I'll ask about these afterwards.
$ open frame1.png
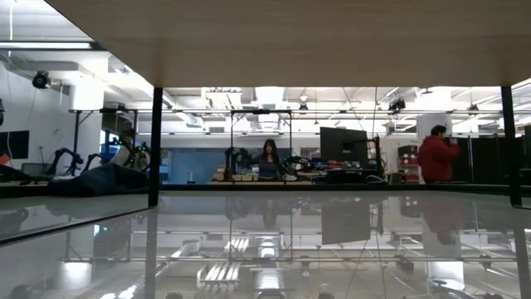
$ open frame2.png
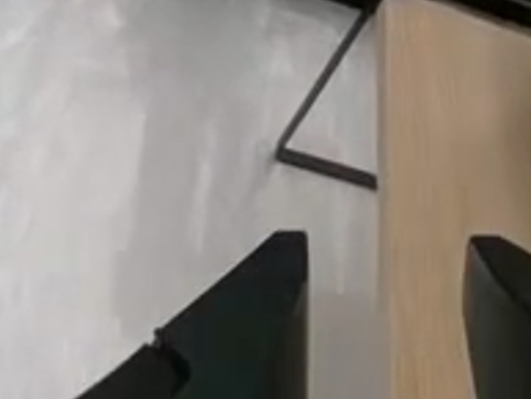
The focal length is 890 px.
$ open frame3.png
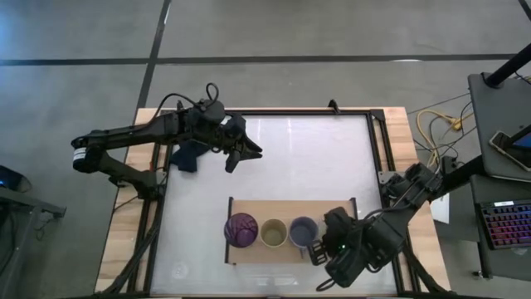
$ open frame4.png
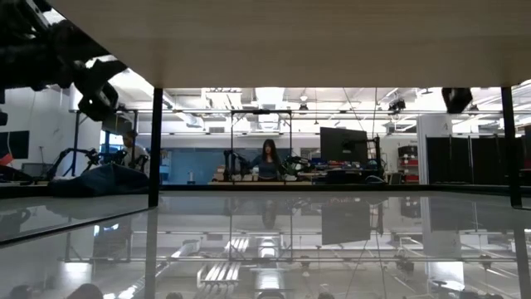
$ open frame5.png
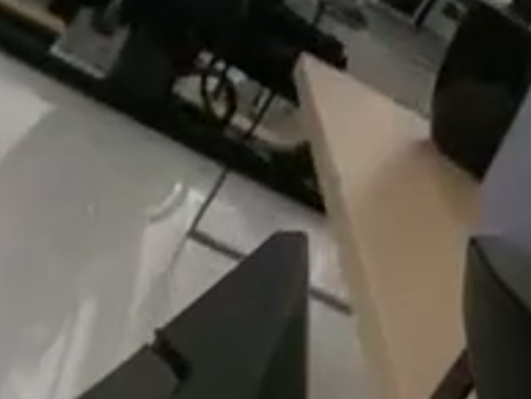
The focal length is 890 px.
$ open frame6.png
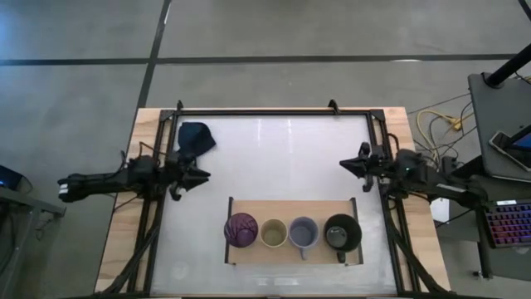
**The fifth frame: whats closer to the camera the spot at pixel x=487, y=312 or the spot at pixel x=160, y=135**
The spot at pixel x=487, y=312.

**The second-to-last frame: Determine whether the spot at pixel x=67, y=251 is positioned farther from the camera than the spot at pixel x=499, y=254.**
Yes.

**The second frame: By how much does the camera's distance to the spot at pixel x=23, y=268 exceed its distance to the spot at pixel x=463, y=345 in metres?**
About 0.118 meters.

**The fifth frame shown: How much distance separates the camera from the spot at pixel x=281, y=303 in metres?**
About 0.085 meters.

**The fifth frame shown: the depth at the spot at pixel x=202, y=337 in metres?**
About 0.079 meters.

